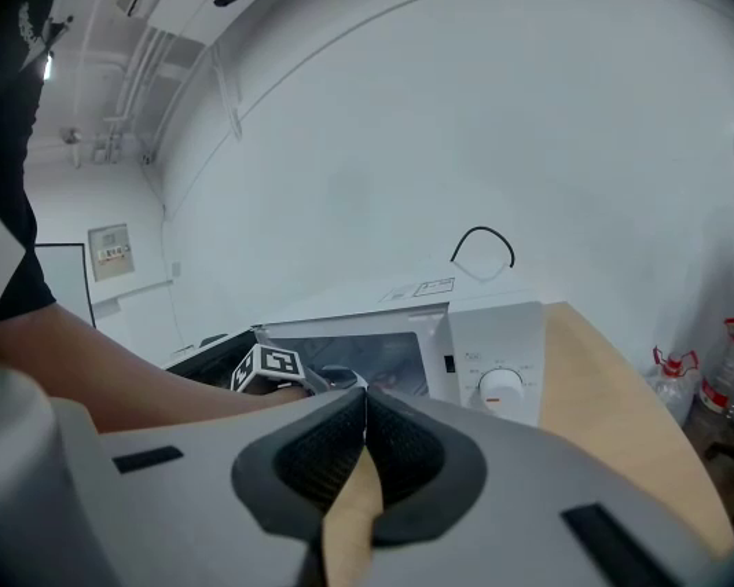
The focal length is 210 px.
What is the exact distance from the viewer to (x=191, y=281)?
1.58 m

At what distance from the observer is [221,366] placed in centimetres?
28.7

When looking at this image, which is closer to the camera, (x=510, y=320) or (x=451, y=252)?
(x=510, y=320)

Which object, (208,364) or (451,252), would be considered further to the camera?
(451,252)

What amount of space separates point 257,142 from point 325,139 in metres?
0.46

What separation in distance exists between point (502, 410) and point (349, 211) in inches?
30.33

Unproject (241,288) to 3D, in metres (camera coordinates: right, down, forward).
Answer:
(-0.808, -0.028, 1.217)

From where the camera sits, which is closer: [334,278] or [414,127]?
[414,127]

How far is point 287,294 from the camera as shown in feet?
3.41

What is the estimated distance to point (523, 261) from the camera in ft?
1.86

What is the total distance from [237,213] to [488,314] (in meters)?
1.34

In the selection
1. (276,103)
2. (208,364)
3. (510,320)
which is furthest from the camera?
(276,103)

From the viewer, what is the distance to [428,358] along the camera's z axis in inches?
8.74

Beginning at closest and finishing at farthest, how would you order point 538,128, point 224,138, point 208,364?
point 208,364
point 538,128
point 224,138

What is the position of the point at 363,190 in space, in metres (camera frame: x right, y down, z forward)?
(-0.014, -0.385, 0.719)

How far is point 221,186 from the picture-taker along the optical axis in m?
1.06

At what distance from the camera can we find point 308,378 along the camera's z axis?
0.26 metres

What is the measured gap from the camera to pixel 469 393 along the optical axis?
180mm

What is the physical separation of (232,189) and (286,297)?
0.74 meters

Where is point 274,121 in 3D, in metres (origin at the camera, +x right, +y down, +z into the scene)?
(-0.466, -0.846, 0.788)

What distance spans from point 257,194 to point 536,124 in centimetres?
123.0

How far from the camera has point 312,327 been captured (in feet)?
0.94

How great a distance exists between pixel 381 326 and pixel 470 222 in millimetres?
553
